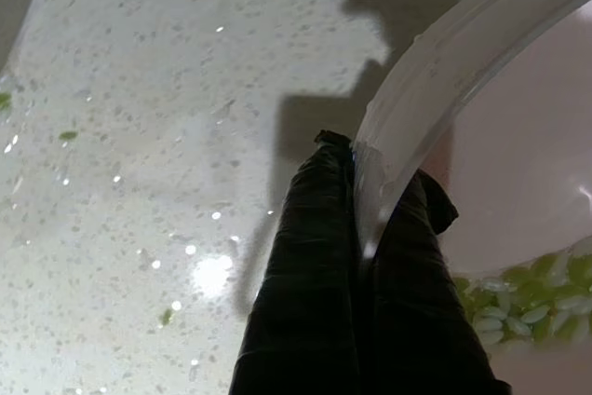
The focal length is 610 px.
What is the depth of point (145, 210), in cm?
31.4
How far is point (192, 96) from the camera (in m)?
0.313
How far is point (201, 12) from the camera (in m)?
0.312
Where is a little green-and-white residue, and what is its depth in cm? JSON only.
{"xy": [559, 296], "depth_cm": 17.0}
